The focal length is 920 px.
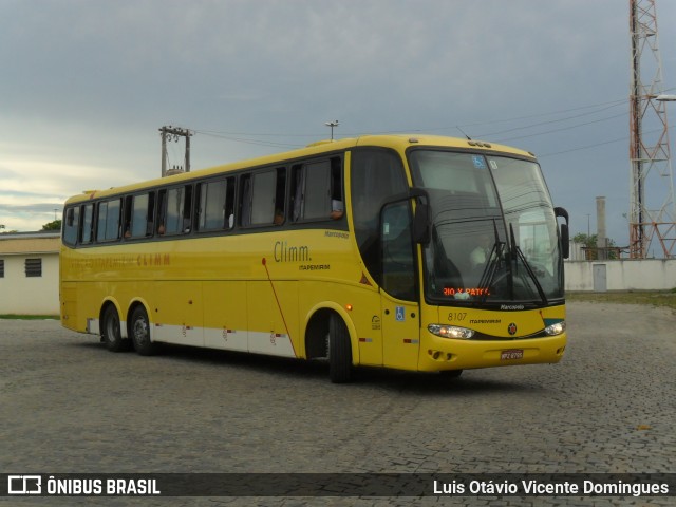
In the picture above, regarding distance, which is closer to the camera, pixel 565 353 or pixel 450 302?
pixel 450 302

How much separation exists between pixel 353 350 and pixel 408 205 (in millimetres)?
2284

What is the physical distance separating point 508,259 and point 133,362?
878 centimetres

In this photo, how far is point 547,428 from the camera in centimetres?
936

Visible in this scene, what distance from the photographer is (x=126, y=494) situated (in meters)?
6.77

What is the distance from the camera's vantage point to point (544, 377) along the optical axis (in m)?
14.4

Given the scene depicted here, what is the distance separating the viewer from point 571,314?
36.7 metres

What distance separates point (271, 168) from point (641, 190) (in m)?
61.4

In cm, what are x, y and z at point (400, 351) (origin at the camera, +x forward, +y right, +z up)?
(1231, 84, -131)

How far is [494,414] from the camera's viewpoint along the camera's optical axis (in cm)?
1043

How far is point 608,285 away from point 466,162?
60076mm

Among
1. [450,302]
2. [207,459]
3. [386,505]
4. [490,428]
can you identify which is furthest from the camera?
[450,302]

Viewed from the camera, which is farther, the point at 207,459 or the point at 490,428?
the point at 490,428

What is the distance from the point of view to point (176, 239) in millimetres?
18266

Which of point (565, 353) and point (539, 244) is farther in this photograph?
point (565, 353)

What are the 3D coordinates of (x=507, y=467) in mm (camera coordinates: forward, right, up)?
(7438, 1372, -1731)

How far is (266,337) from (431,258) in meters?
4.34

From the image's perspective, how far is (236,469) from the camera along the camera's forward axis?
7.55 meters

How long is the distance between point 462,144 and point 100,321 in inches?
451

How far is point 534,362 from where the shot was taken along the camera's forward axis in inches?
494

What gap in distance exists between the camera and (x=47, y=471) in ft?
24.6

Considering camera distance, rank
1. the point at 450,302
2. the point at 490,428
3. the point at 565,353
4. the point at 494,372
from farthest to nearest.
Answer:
the point at 565,353 > the point at 494,372 > the point at 450,302 > the point at 490,428

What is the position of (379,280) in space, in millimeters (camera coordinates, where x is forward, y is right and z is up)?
(12719, 577, -373)
